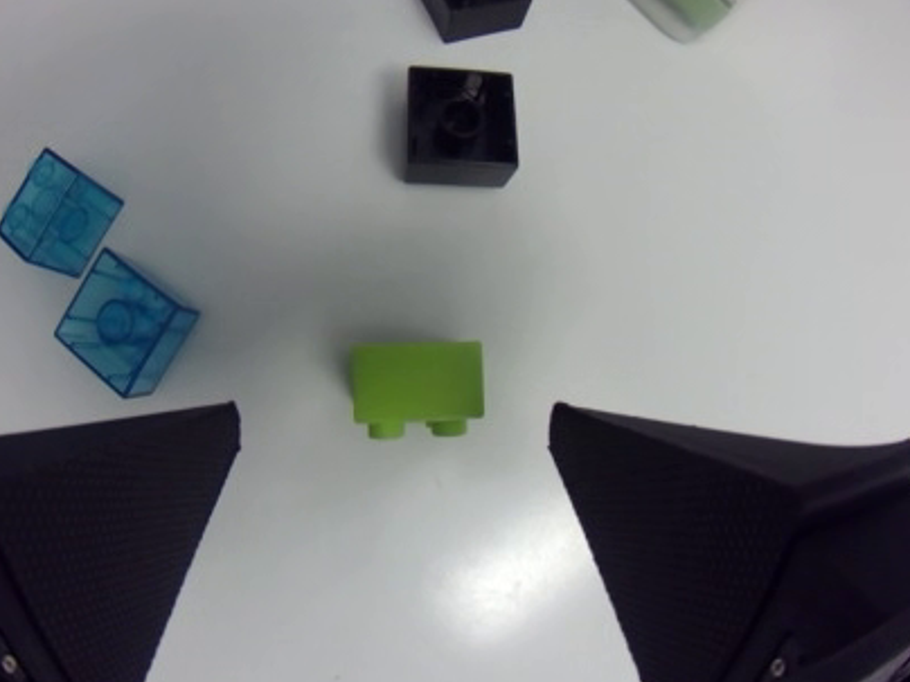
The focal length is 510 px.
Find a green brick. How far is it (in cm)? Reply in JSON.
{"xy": [413, 379], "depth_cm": 12.1}
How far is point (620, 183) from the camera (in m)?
0.164
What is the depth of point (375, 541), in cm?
14.3
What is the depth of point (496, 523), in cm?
14.6
